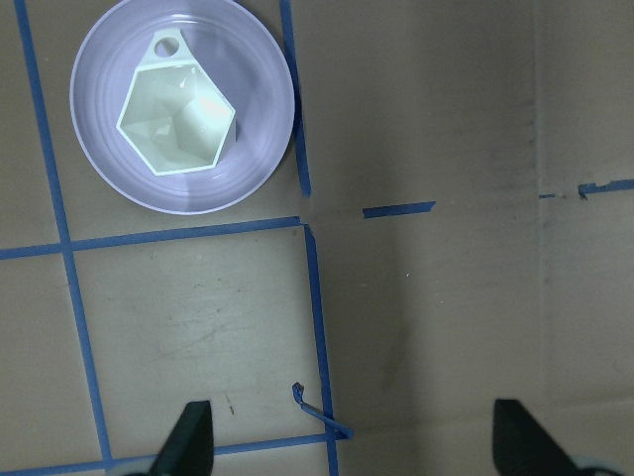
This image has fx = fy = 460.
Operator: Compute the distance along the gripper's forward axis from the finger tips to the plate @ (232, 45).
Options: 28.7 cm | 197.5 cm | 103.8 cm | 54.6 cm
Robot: 28.7 cm
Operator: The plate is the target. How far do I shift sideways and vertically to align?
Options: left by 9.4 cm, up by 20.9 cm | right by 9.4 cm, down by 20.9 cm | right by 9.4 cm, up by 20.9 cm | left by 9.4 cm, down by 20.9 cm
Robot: left by 9.4 cm, up by 20.9 cm
